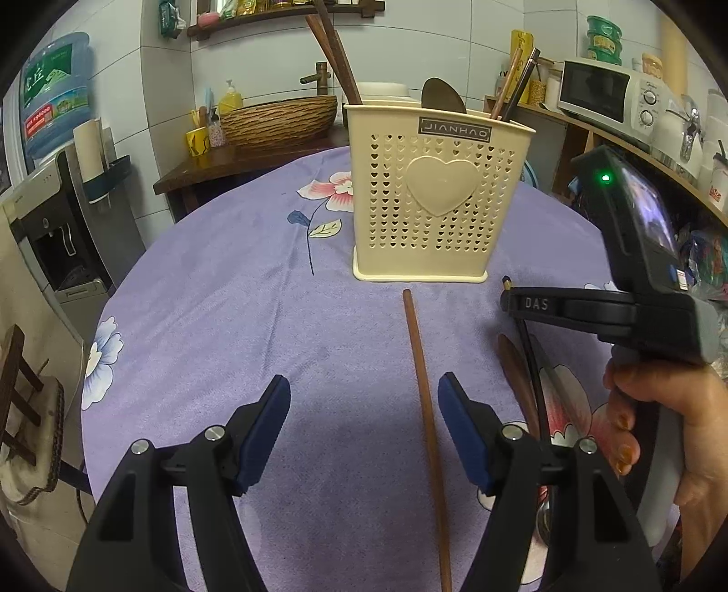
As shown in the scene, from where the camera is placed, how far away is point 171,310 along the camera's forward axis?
0.226 m

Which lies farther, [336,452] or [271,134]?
[271,134]

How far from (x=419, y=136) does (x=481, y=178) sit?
0.058 m

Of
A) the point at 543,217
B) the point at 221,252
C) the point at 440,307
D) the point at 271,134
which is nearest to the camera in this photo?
the point at 440,307

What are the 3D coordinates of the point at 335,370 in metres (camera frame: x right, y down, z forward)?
(-0.020, 0.045, 0.190)

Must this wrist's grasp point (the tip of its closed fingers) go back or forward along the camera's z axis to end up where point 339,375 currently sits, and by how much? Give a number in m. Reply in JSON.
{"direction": "forward", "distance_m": 0.057}

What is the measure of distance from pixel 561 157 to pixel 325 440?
1.245 m

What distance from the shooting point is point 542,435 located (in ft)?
0.466

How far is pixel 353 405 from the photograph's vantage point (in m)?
0.172

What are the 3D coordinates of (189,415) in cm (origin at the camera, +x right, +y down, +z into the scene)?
(-12.2, 7.7, 15.7)

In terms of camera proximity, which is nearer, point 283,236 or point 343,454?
point 343,454

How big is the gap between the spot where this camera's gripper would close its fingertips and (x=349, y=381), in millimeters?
57

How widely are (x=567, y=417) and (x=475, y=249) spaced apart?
16.4 cm

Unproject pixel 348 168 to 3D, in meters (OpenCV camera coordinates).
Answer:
(-0.030, -0.258, 0.479)

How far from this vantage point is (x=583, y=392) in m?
0.168

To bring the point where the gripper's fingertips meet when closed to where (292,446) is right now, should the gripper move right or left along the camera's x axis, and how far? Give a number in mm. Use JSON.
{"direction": "left", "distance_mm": 43}

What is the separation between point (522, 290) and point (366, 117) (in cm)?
14.7

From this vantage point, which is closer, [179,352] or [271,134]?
[179,352]

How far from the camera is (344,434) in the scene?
157 millimetres

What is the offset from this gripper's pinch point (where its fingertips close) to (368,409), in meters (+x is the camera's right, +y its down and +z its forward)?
(0.003, 0.031, 0.039)

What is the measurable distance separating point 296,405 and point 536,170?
1.358m

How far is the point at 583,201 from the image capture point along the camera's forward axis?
0.568 meters

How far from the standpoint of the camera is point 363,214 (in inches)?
8.24

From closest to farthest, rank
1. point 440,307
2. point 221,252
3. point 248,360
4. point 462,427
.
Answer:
point 462,427 → point 248,360 → point 440,307 → point 221,252

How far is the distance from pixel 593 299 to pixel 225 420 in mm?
224

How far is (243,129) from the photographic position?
0.616 metres

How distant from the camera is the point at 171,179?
61.3 cm
